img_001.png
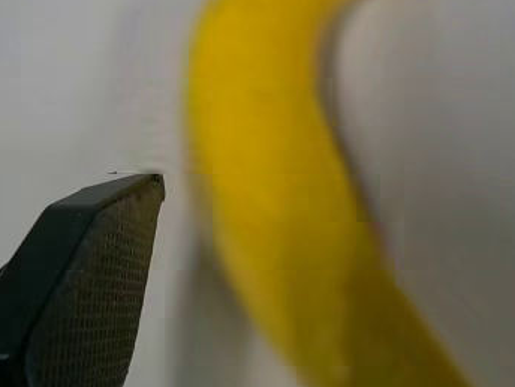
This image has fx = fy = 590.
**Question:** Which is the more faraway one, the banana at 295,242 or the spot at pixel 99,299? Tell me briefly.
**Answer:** The banana at 295,242.

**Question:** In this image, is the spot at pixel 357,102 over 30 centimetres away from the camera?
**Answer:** No

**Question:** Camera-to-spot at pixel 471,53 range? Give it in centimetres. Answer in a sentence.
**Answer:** The camera is 15.7 centimetres from the spot at pixel 471,53.

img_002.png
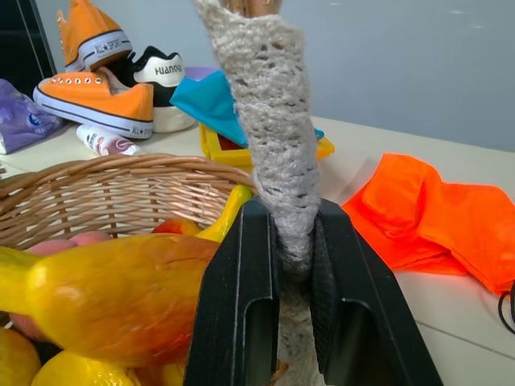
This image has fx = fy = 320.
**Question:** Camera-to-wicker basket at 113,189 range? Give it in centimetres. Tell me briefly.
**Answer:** Looks like 23.9 centimetres.

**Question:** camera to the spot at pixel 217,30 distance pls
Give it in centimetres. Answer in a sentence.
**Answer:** It's 6.6 centimetres away.

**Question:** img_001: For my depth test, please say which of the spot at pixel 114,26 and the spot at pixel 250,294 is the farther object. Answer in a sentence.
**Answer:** It's the spot at pixel 114,26.

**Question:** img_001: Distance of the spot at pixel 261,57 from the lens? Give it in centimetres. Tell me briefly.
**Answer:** Around 12.7 centimetres.

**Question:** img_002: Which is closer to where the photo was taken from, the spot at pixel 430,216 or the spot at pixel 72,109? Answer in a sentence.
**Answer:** The spot at pixel 430,216 is nearer the lens.

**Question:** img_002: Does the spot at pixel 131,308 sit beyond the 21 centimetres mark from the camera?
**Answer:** No

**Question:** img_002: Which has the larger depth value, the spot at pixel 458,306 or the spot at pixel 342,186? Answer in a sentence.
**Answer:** That would be the spot at pixel 342,186.

